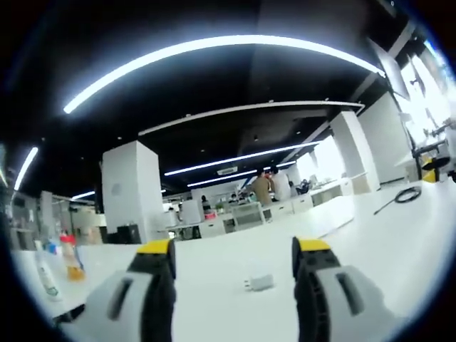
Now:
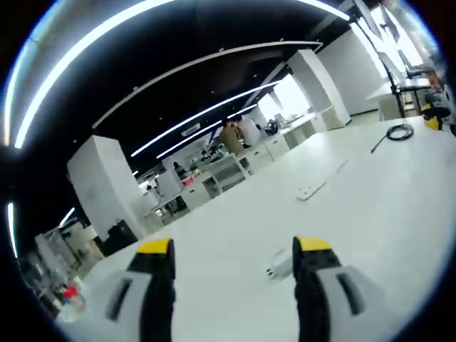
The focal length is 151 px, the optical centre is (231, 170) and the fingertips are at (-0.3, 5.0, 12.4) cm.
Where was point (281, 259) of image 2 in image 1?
[259, 275]
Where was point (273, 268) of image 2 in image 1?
[251, 280]
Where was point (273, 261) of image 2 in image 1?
[253, 275]
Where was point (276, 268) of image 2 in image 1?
[254, 281]
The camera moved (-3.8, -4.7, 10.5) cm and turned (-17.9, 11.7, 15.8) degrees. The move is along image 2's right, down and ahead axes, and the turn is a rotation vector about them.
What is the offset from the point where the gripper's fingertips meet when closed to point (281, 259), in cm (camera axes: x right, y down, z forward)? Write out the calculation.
In image 1: (259, 275)
Lens distortion: large, but it mostly cancels out here
With the camera's turn undone = (259, 275) rotated by (17.9, -11.7, -15.8) degrees = (244, 209)
Parallax in y = 209 - 259 = -50 px
Pixels from centre = 209 - 170 = 39 px
Depth = (focal length * move down - pixels from centre * move ahead) / parallax = (151 * (-4.7) - 39 * 10.5) / (-50) = (-709.7 - 409.5) / (-50) = -1119.2 / (-50) = 22.4 cm
Right of the camera ≈ 8.9 cm
Down from the camera ≈ 16.0 cm
Offset = (right, down, depth) - fingertips = (8.9, 16.0, 22.4) - (-0.3, 5.0, 12.4) = (9.2, 11.0, 10.0) cm
Between the fingers? no
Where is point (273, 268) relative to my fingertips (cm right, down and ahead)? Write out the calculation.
In image 1: (251, 280)
Lens distortion: large, but it mostly cancels out here
With the camera's turn undone = (251, 280) rotated by (17.9, -11.7, -15.8) degrees = (238, 215)
Parallax in y = 215 - 268 = -53 px
Pixels from centre = 215 - 170 = 45 px
Depth = (focal length * move down - pixels from centre * move ahead) / parallax = (151 * (-4.7) - 45 * 10.5) / (-53) = (-709.7 - 472.5) / (-53) = -1182.2 / (-53) = 22.3 cm
Right of the camera ≈ 7.6 cm
Down from the camera ≈ 17.7 cm
Offset = (right, down, depth) - fingertips = (7.6, 17.7, 22.3) - (-0.3, 5.0, 12.4) = (7.9, 12.7, 9.9) cm
Between the fingers? no
